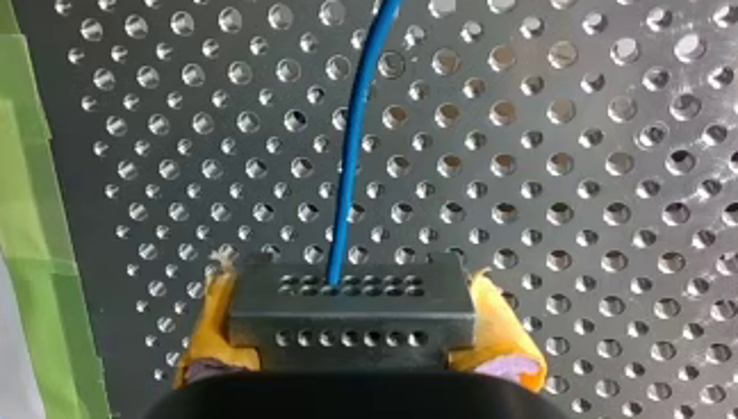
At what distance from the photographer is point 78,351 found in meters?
0.348

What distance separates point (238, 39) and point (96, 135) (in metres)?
0.081

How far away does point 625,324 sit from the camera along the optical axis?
0.279 meters

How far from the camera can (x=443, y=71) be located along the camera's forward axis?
25.2 centimetres

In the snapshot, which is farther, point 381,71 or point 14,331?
point 14,331

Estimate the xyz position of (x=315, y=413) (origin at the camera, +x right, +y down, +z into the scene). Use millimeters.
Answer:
(-6, 24, 81)

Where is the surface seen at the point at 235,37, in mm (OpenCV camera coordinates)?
(-51, -66, 261)

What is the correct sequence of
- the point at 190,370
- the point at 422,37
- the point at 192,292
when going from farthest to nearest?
the point at 192,292 > the point at 422,37 > the point at 190,370

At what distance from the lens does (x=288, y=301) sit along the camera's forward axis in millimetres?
116

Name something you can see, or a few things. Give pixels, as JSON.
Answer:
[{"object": "blue cable", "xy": [356, 144]}]

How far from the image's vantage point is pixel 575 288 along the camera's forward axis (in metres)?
0.277

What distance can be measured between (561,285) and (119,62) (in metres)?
0.199

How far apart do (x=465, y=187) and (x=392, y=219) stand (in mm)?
33

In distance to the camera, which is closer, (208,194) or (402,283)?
(402,283)

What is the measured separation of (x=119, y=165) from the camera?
29.6cm

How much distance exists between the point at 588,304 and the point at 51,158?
239 millimetres

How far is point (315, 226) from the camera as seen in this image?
28.9cm

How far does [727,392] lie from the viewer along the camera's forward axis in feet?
0.929
